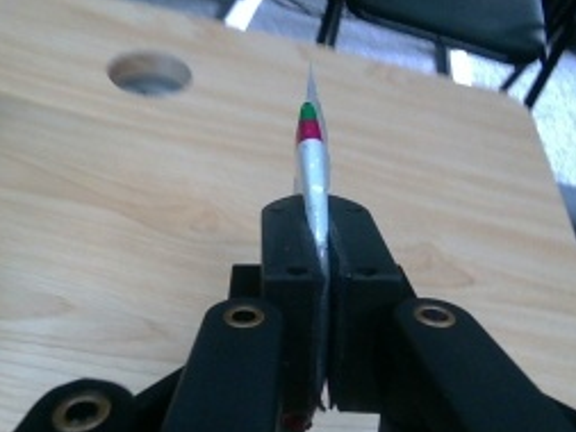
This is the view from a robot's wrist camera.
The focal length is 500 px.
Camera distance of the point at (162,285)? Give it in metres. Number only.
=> 0.197
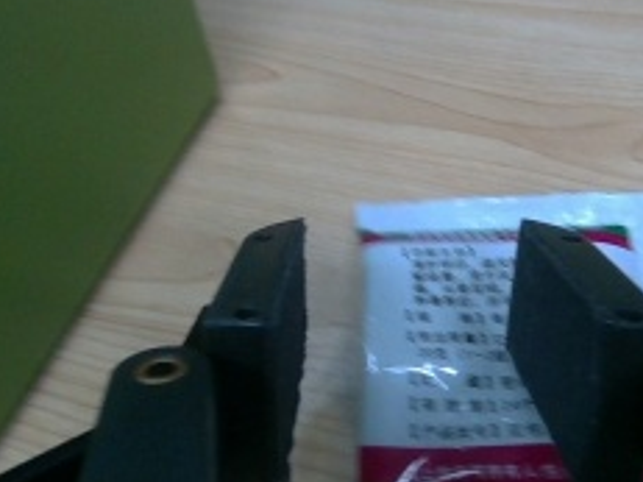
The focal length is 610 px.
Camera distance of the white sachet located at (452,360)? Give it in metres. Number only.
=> 0.110
